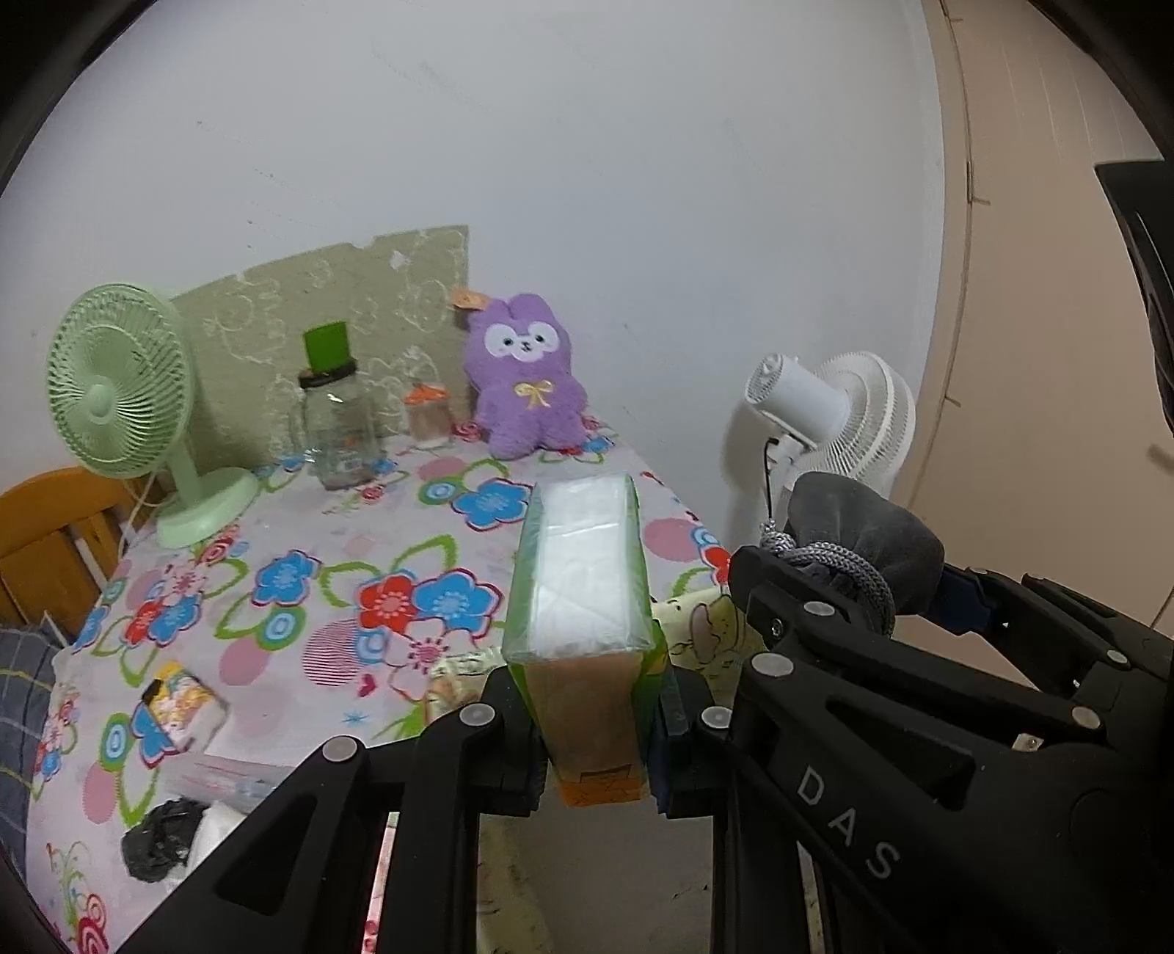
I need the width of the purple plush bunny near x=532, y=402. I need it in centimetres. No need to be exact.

12

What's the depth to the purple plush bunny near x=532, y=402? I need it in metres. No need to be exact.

0.50

